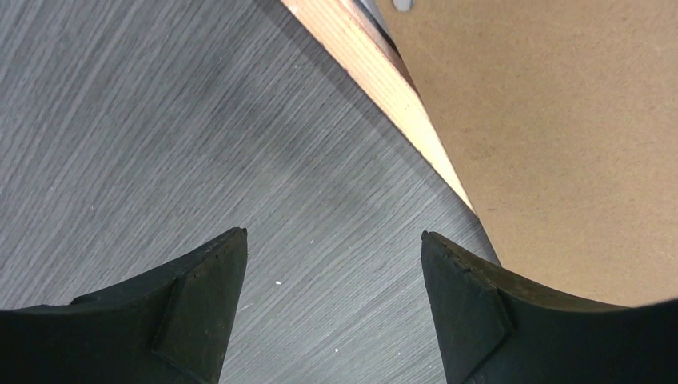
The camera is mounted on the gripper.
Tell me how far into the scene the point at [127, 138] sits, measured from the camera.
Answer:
161 millimeters
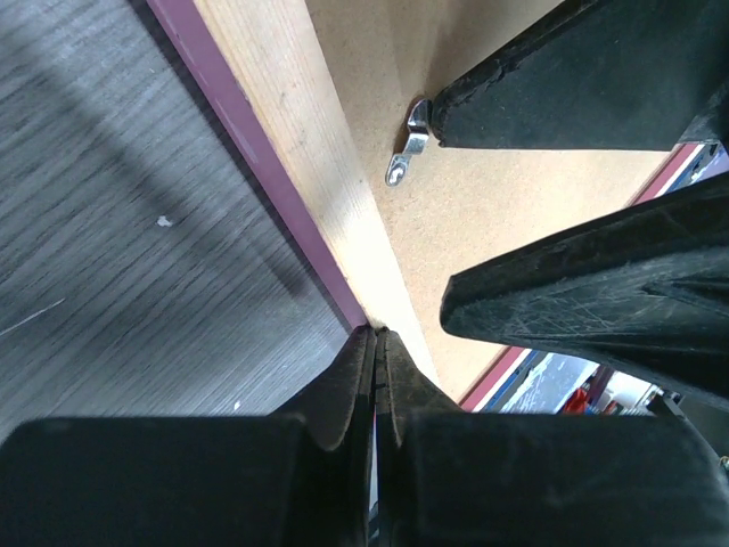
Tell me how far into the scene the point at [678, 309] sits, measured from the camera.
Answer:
80 millimeters
